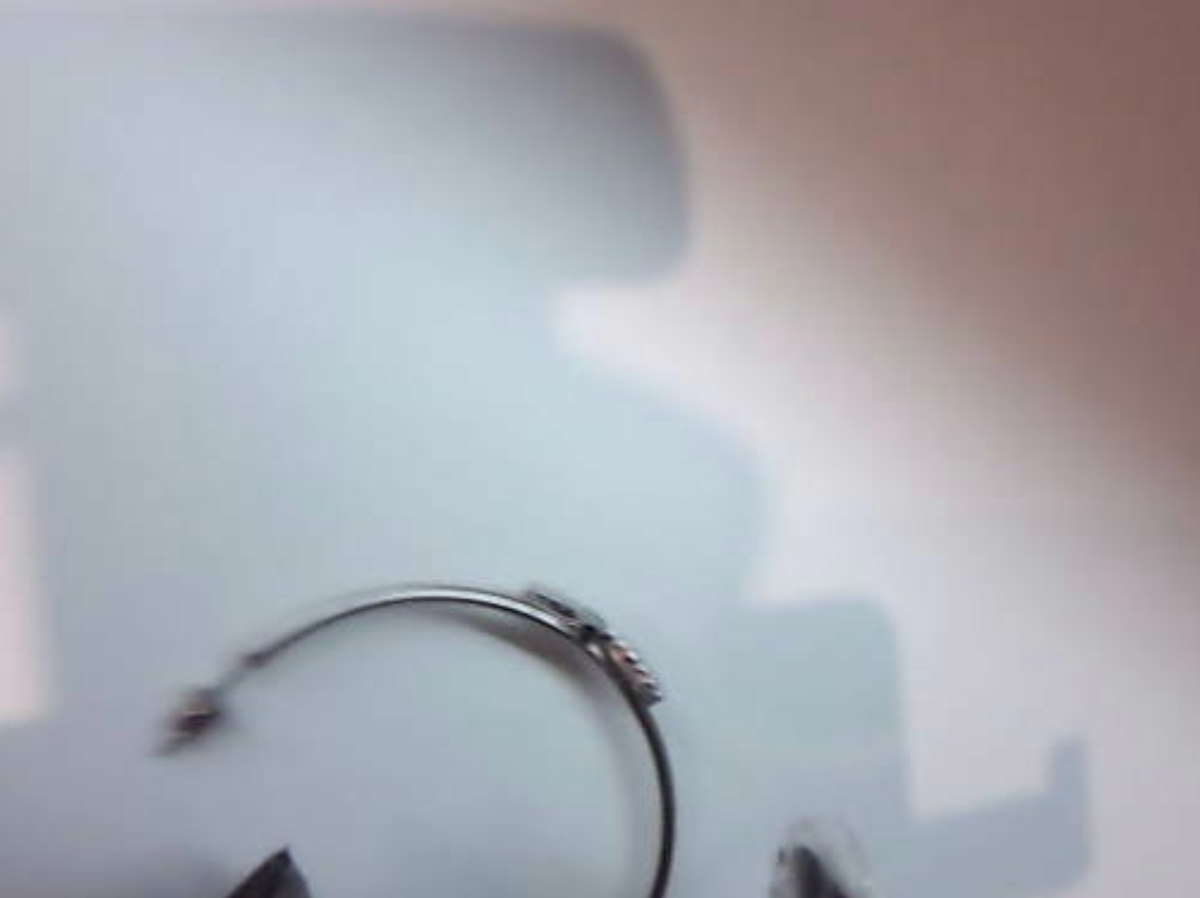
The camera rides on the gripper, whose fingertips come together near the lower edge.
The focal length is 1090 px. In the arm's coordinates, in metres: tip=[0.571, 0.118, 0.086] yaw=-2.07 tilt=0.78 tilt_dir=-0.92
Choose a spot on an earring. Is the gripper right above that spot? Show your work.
Earring: pixel (626, 666)
Where the gripper would land: (480, 801)
Offset right in the picture ≈ 0.016 m
Offset up in the picture ≈ 0.014 m
Picture right, in the arm's axes = (cos(yaw), sin(yaw)) = (cos(-2.07), sin(-2.07)) = (-0.479, -0.878)
Picture up, in the arm's axes = (-sin(yaw), cos(yaw)) = (0.878, -0.479)
Move = offset right × picture right + offset up × picture up = 0.016 × (-0.479, -0.878) + 0.014 × (0.878, -0.479) = (0.005, -0.021) m
Goal = tip + move = (0.571, 0.118) + (0.005, -0.021) = (0.576, 0.097) m
Length of the move = √(0.005² + (-0.021)²) = 0.022 m
Lined up (within 0.02 m)? 0.022 ≥ 0.02, so no
